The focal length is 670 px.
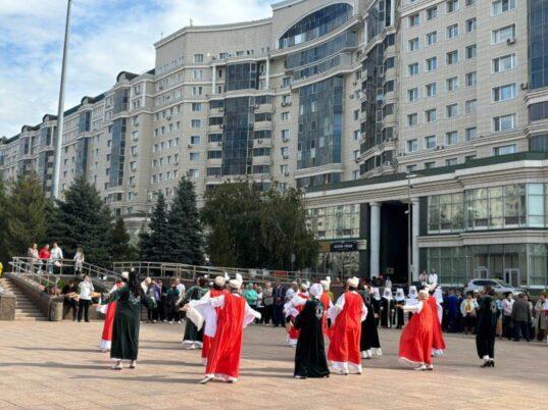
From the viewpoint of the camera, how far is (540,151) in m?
44.2

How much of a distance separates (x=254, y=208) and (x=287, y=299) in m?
22.3

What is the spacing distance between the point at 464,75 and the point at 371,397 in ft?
164

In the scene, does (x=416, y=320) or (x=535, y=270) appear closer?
(x=416, y=320)

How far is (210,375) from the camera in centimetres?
1101

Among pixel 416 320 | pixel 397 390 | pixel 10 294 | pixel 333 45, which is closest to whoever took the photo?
pixel 397 390

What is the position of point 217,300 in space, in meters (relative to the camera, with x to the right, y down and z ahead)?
(-0.97, 1.65, 11.68)

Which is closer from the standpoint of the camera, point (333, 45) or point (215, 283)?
point (215, 283)

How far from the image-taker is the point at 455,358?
17.0 metres

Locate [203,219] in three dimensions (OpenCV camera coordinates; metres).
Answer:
(-5.19, 1.09, 49.66)

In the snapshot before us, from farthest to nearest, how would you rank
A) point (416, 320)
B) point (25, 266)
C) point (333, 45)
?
point (333, 45) > point (25, 266) > point (416, 320)

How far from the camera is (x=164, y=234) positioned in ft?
173

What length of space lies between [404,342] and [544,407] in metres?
5.12

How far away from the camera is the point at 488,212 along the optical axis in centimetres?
4667

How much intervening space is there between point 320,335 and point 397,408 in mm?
3647

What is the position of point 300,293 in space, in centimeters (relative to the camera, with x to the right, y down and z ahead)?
(58, 193, 1474)

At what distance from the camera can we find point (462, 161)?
55.0 metres

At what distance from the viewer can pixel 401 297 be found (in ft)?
95.4

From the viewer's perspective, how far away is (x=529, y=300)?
83.7 feet

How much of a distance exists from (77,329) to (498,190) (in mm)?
32715

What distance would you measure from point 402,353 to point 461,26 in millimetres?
47871

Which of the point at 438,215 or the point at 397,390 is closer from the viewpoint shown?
the point at 397,390

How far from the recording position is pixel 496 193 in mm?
45966
